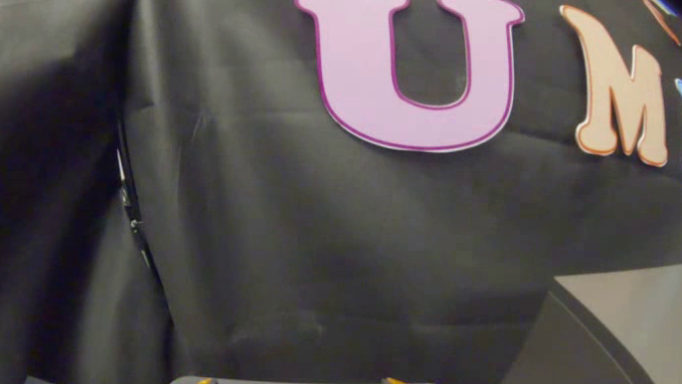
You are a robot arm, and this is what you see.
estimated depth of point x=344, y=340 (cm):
37.5
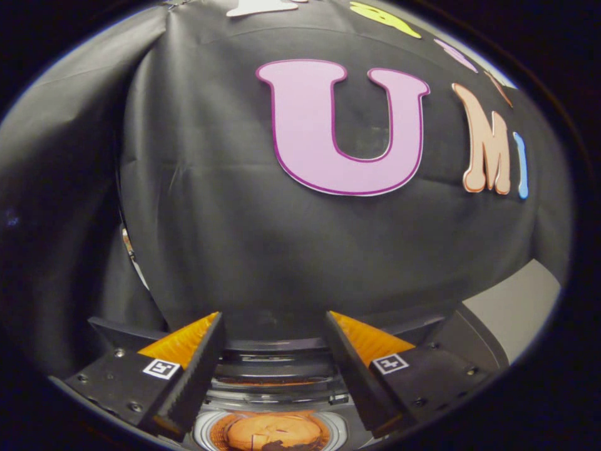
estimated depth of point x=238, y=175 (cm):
31.8
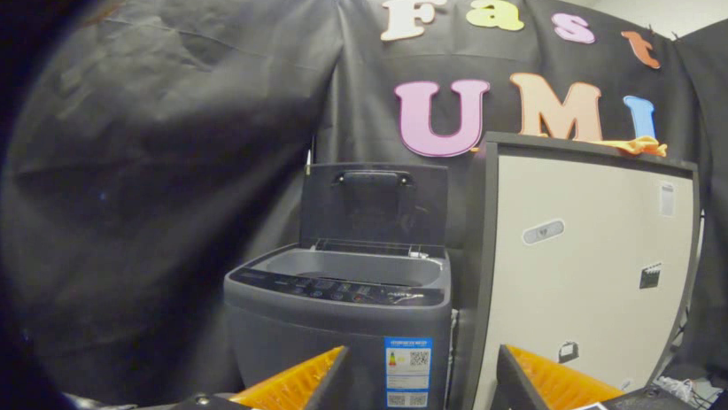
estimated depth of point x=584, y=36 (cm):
68.3
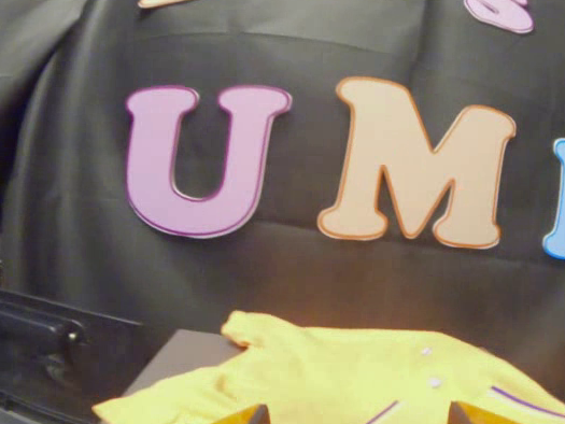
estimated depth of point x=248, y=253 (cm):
58.6
